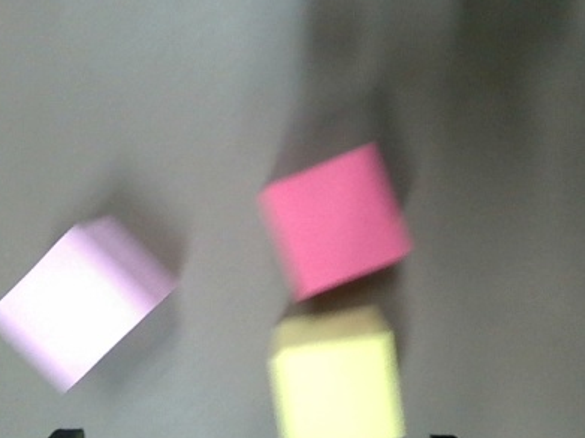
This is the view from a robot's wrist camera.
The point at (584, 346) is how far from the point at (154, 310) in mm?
Measured in 3D, the distance from the point at (154, 310) to the point at (584, 346) is 273 mm.
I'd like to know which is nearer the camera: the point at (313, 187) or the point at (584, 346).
Looking at the point at (313, 187) and the point at (584, 346), what sits nearer the lens is the point at (313, 187).
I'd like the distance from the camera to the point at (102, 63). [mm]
The camera depth at the point at (102, 63) is 353 mm.
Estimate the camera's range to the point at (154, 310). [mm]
The photo places the point at (154, 310) at a depth of 364 mm.
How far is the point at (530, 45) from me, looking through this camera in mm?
The camera is separated from the point at (530, 45) by 350 mm.
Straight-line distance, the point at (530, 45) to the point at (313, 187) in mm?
As the crow flies, the point at (530, 45) to the point at (313, 187) is 167 mm.
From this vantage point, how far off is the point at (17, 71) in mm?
From where the picture was taken, the point at (17, 71) is about 353 mm away.
